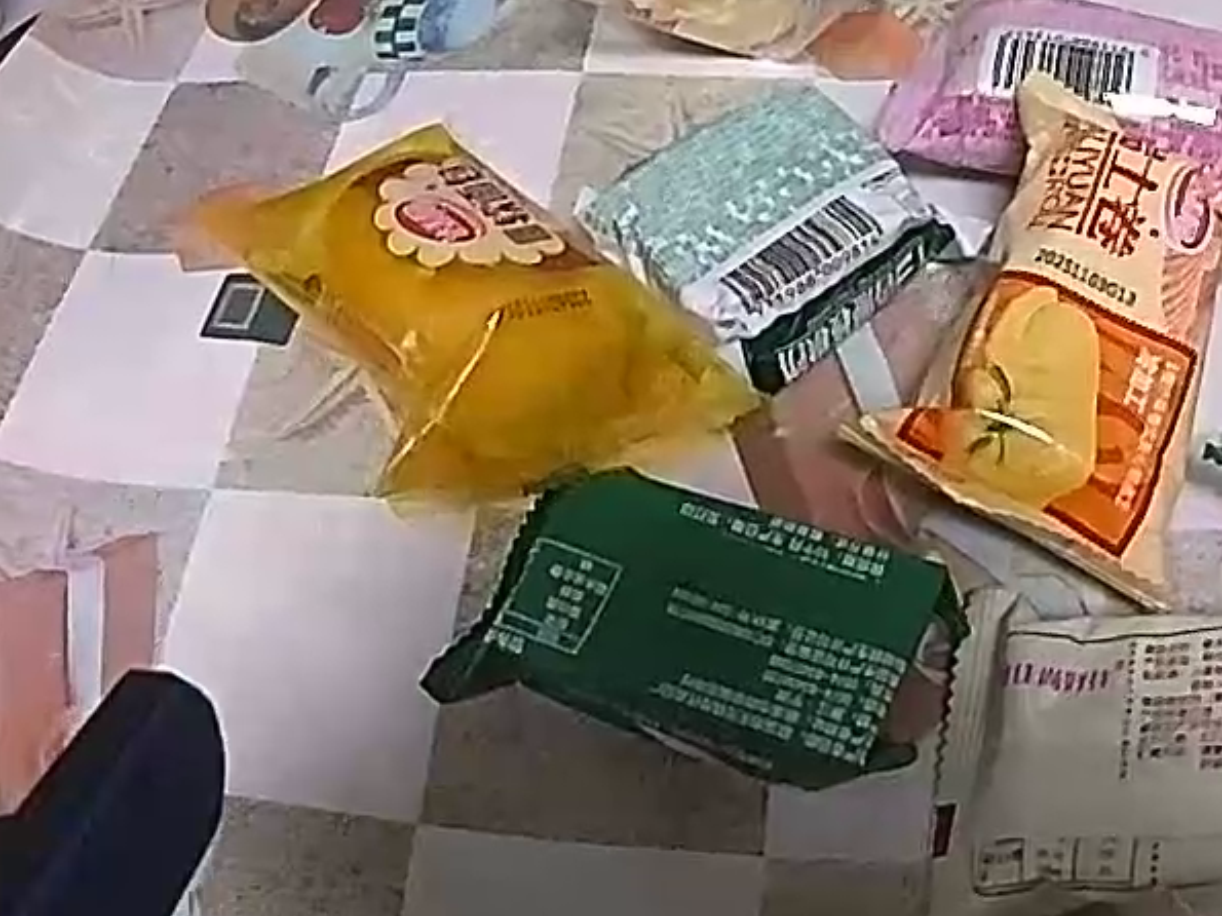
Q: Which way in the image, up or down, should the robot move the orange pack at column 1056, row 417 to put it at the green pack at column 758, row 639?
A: down
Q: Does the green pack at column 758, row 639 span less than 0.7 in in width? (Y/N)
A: N
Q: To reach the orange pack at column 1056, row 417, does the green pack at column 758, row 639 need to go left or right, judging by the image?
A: right
